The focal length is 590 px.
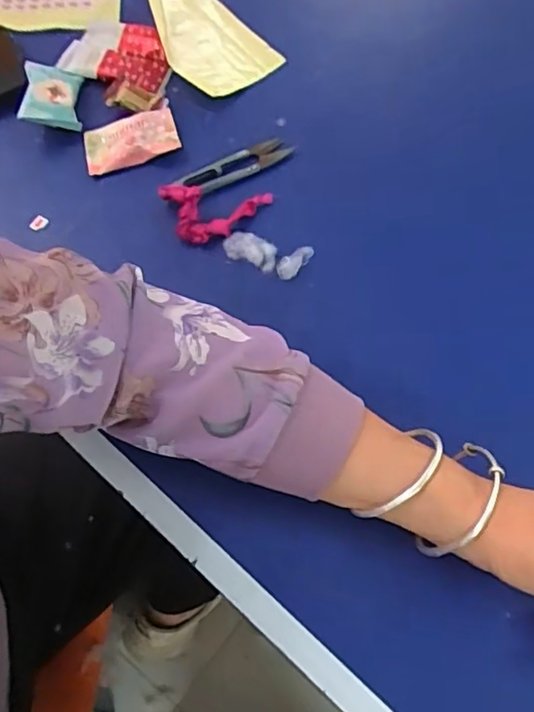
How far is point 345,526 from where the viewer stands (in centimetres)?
35.4

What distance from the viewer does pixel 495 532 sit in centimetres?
30.8

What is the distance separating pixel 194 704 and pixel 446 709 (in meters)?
0.58

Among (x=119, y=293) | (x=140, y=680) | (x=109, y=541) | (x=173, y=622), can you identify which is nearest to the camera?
(x=119, y=293)

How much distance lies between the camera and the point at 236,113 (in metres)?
0.49

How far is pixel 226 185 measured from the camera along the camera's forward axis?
1.519ft

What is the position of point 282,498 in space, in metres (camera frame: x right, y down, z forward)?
(0.009, 0.088, 0.362)

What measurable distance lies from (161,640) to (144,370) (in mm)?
579

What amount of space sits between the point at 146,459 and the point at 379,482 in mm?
154

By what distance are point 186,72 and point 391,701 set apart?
47.6cm

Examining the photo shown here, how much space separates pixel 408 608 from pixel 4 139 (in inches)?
17.62

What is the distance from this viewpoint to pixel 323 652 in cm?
33.9

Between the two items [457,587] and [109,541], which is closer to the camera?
[457,587]

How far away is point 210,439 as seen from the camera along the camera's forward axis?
337 millimetres

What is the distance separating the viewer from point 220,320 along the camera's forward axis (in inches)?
13.69

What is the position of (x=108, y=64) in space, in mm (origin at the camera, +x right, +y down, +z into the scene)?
(-131, -239, 495)

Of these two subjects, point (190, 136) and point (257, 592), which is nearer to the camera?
point (257, 592)

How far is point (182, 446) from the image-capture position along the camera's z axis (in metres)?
0.34

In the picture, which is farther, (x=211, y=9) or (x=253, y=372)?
(x=211, y=9)

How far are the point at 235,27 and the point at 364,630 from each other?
1.599ft

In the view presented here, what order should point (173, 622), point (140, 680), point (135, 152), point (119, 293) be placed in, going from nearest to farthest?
1. point (119, 293)
2. point (135, 152)
3. point (173, 622)
4. point (140, 680)

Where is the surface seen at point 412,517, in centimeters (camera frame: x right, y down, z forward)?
(8.2, 9.1, 33.2)

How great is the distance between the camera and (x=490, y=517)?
0.31m
